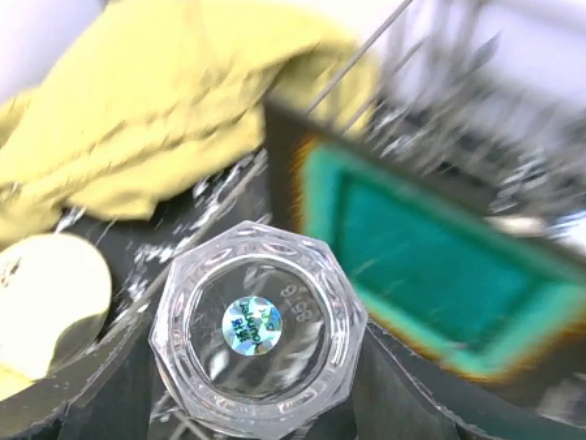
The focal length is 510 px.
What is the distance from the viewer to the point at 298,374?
128 millimetres

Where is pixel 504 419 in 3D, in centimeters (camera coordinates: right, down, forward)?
(3.1, 2.9, 7.4)

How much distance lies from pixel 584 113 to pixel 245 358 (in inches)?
16.85

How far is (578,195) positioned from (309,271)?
43.3 cm

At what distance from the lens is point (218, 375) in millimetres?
127

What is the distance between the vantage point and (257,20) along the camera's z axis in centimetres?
54.6

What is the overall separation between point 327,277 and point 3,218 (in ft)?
1.671

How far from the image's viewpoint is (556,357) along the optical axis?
27.8cm

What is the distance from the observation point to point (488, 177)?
0.517 m

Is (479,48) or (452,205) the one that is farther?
(479,48)

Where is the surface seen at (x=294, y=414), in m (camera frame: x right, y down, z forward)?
(0.001, 0.048, 0.124)

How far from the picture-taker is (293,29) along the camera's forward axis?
1.760 feet

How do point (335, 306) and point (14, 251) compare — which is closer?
point (335, 306)

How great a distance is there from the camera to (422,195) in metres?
0.262

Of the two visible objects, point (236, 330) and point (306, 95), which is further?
point (306, 95)

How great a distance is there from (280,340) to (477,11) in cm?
40.1

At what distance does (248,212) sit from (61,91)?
0.833 feet

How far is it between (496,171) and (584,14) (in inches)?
6.19

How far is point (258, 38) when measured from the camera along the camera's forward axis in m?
0.543

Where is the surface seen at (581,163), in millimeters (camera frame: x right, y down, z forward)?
(259, -50, 480)

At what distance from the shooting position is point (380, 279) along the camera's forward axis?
1.146 ft

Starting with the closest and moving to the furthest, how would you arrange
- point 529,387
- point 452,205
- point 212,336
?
point 212,336, point 452,205, point 529,387

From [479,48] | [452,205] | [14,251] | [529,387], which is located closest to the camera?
[452,205]
